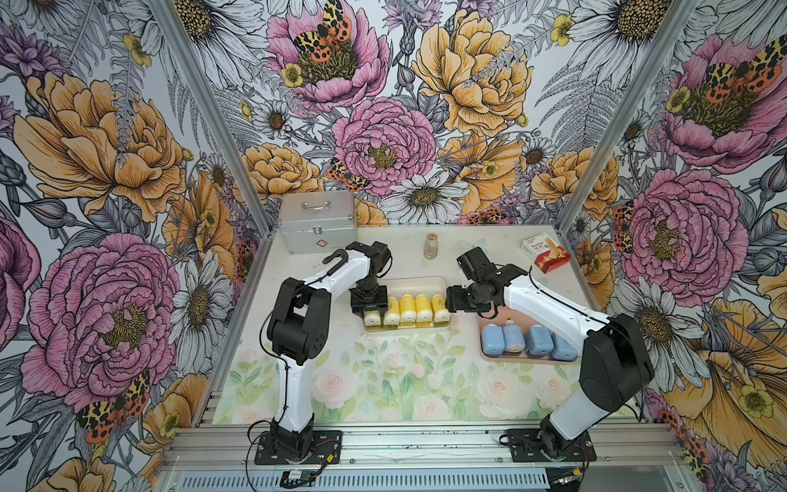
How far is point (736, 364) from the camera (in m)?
0.630
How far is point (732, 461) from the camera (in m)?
0.638
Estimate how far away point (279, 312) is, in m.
0.554
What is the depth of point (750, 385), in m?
0.605
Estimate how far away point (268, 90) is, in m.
0.876
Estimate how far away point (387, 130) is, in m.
0.975
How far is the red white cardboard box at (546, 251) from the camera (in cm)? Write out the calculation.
Endpoints: (534, 235), (558, 267)
Actual span ~ 14.5 cm
Span in the image = sqrt((558 - 534)**2 + (267 - 235)**2) = 40 px
Focal length ~ 310 px
Depth = focal length * actual span / span in the image = 310 * 14.5 / 40 = 112.4 cm
